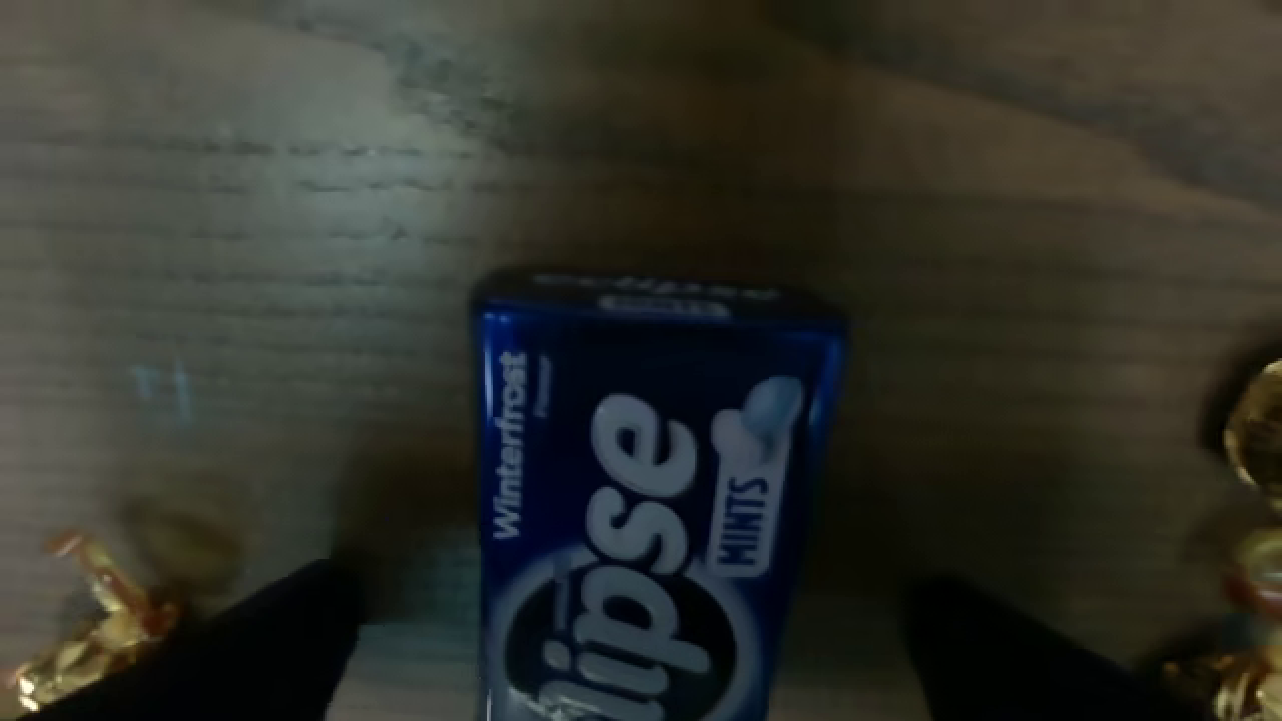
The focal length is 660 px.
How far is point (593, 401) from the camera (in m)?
0.07
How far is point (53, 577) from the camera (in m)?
0.10
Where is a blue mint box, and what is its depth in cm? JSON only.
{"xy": [652, 541], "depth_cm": 7.1}
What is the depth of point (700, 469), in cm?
6.8
